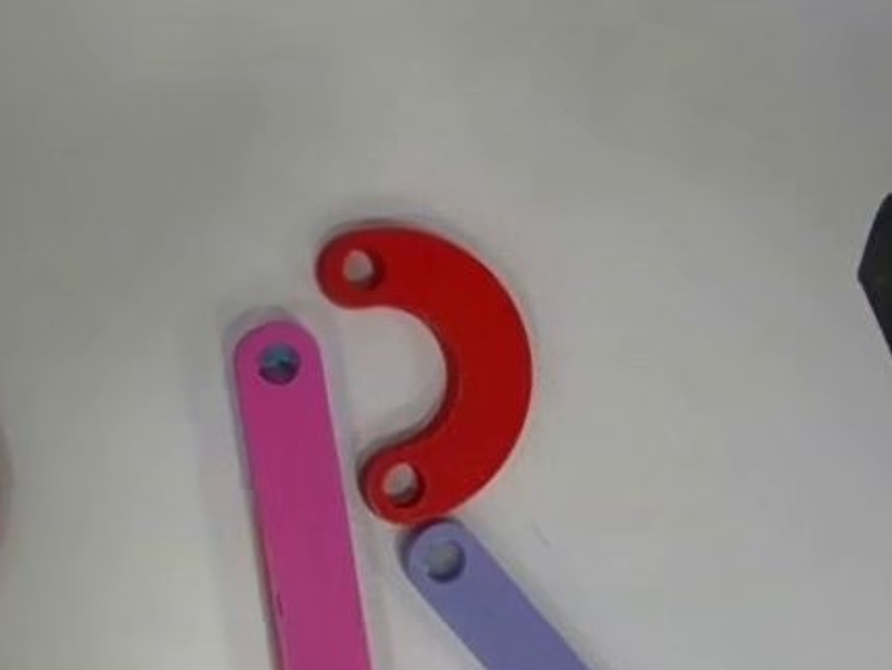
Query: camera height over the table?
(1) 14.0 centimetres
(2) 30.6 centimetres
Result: 2
